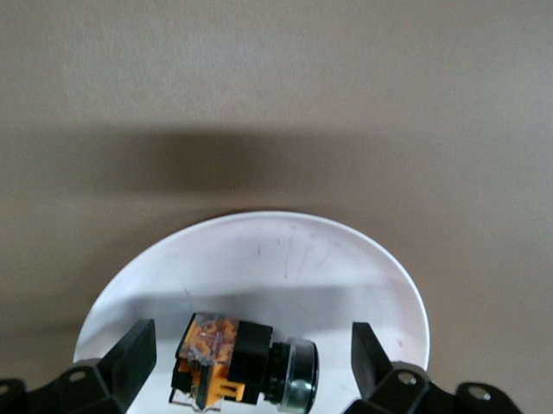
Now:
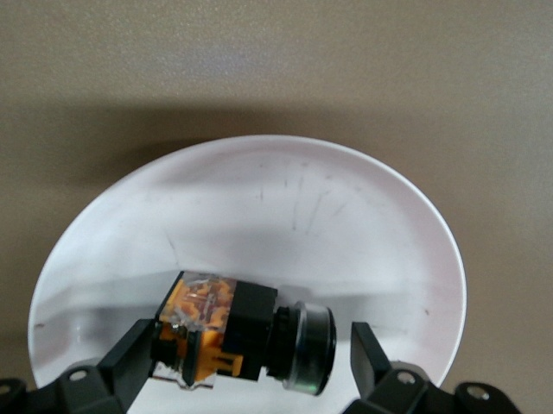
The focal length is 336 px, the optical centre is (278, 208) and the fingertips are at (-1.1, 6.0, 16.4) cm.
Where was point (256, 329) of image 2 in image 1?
[255, 362]
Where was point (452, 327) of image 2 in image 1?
[420, 355]
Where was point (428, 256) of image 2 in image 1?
[397, 298]
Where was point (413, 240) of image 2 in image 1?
[384, 285]
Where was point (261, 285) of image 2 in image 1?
[259, 324]
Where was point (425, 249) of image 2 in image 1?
[394, 294]
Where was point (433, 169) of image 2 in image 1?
[398, 227]
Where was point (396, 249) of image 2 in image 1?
[370, 292]
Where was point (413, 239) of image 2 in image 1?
[384, 284]
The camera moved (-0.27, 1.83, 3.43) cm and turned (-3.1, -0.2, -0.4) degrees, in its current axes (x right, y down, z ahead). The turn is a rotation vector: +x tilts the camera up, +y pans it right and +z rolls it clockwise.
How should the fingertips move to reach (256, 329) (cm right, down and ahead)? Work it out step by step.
Match in image 1: (255, 362)
Lens distortion: small, but the parallax is too slight for a reliable depth
Estimated depth ~ 12.3 cm
Right of the camera = (x - centre x) * depth / focal length = (256 - 278) * 12.3 / 336 = -0.8 cm
Down from the camera = (y - centre y) * depth / focal length = (329 - 208) * 12.3 / 336 = 4.4 cm
Offset = (right, down, depth) - fingertips = (-0.8, 4.4, 12.3) - (-1.1, 6.0, 16.4) = (0.3, -1.6, -4.1) cm
Would the fingertips close on that exact spot? no
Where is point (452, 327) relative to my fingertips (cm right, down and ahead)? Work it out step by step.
Match in image 1: (420, 355)
Lens distortion: small
Corrected for the turn = (420, 355) rotated by (3.1, 0.2, 0.4) degrees = (417, 335)
Parallax in x = 417 - 452 = -35 px
Pixels from centre = 417 - 278 = 139 px
Depth = (focal length * move right - pixels from centre * move ahead) / parallax = (336 * (-0.27) - 139 * 3.43) / (-35) = (-90.72 - 476.77) / (-35) = -567.49 / (-35) = 16.2 cm
Right of the camera = (x - centre x) * depth / focal length = (452 - 278) * 16.2 / 336 = 8.4 cm
Down from the camera = (y - centre y) * depth / focal length = (327 - 208) * 16.2 / 336 = 5.7 cm
Offset = (right, down, depth) - fingertips = (8.4, 5.7, 16.2) - (-1.1, 6.0, 16.4) = (9.5, -0.3, -0.2) cm
Would the fingertips close on that exact spot? no
